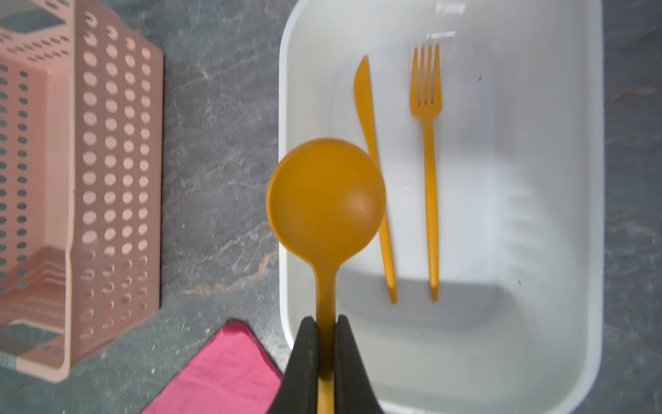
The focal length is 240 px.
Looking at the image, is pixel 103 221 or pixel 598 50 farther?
pixel 103 221

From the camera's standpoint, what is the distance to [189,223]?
0.249m

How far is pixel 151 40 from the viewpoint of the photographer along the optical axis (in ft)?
0.827

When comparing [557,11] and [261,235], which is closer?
[557,11]

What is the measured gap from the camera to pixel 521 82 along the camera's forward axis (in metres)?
0.153

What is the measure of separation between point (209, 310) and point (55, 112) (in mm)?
313

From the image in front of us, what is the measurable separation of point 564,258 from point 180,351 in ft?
1.096

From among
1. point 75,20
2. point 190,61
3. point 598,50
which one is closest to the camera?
point 598,50

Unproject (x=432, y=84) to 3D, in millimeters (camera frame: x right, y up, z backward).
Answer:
(78, 89, -184)

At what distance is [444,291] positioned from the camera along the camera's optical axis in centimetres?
19.0

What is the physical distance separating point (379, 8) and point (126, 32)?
22.5cm

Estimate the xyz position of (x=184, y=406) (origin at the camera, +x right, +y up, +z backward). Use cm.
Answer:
(-15.3, -19.5, -25.4)

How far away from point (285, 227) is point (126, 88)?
23.8 centimetres

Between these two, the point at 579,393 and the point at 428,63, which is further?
the point at 428,63

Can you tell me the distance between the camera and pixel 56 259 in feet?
0.976

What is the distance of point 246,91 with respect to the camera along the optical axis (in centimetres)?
22.8

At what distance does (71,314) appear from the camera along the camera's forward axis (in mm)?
178

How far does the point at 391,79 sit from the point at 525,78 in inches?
3.42

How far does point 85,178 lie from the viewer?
18.2 centimetres

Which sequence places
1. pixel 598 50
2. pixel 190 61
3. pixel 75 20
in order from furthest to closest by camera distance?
1. pixel 190 61
2. pixel 75 20
3. pixel 598 50

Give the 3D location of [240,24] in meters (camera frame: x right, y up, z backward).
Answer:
(-0.090, 0.169, -0.228)

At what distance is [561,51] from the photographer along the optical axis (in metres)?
0.124

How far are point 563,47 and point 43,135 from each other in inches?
20.27
